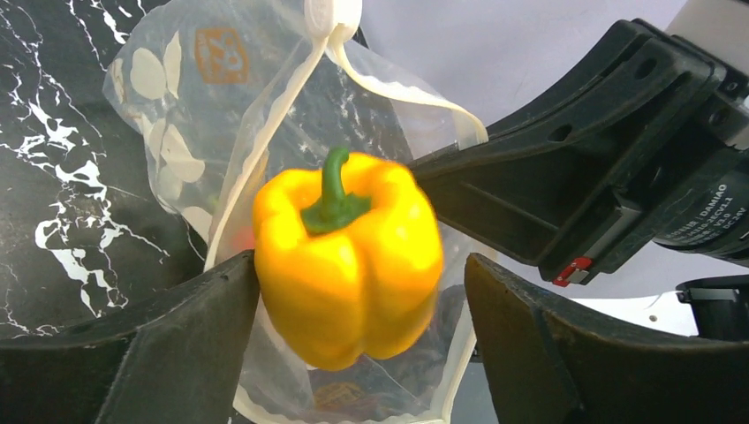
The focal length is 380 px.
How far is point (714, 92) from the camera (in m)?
0.13
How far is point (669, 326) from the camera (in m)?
0.39
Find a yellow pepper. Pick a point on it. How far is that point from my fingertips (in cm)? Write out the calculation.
Where the fingertips would meet: pixel (361, 261), depth ~ 14.9 cm
Yellow pepper: pixel (350, 243), depth ~ 12.7 cm
Ahead = object depth - fingertip depth = 12.7 - 14.9 = -2.2 cm
Right of the fingertips ~ -0.3 cm
Down from the fingertips ~ -0.9 cm
Distance = sqrt(ahead**2 + right**2 + down**2) = sqrt((-2.2)**2 + (-0.3)**2 + (-0.9)**2) = 2.4 cm
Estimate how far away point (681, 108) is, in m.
0.13
